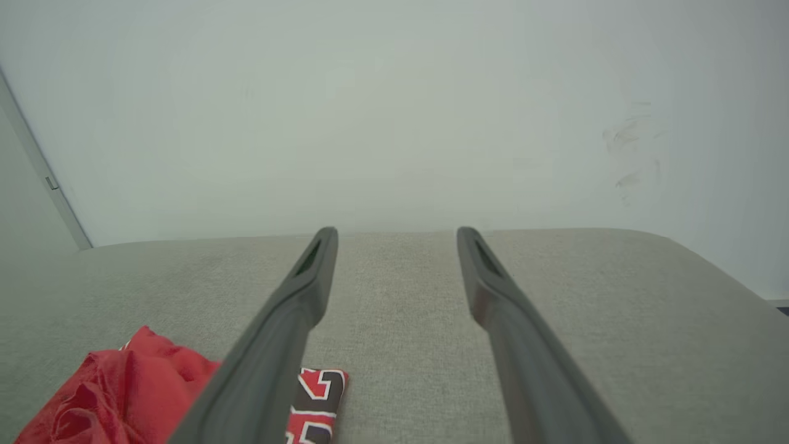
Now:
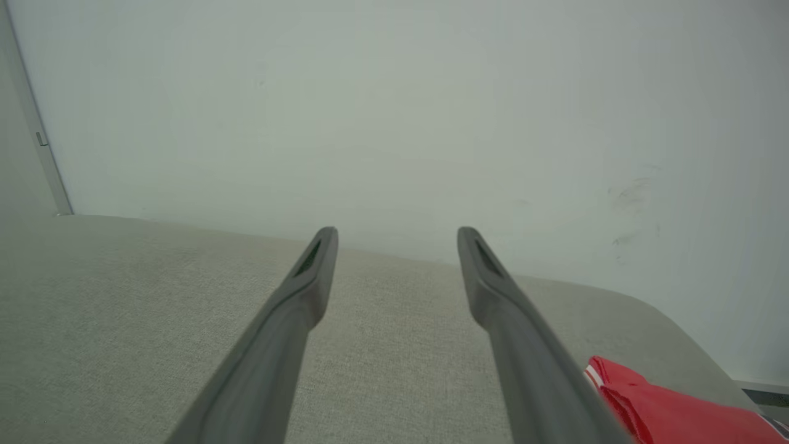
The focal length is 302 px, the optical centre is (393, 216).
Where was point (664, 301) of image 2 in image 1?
[676, 234]
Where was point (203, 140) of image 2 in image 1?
[205, 156]
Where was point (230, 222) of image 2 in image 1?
[245, 231]
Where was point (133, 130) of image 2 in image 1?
[137, 158]
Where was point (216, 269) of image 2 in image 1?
[242, 267]
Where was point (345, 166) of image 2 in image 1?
[344, 156]
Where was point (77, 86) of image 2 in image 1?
[77, 125]
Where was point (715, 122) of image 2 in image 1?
[697, 48]
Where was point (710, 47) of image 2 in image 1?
out of view
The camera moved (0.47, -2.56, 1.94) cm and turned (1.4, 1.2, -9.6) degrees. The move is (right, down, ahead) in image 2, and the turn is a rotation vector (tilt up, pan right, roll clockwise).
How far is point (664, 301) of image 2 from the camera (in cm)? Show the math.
Match in image 1: (676, 234)
Lens distortion: too large to triangulate
Depth ~ 59.0 cm
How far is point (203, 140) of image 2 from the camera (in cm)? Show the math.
Match in image 1: (205, 156)
Lens distortion: small
With the camera's turn undone = (205, 156) rotated by (-1.4, -1.2, 9.6) degrees = (209, 132)
Shift in y = 132 - 140 = -8 px, too small to triangulate
Depth ~ 67.5 cm
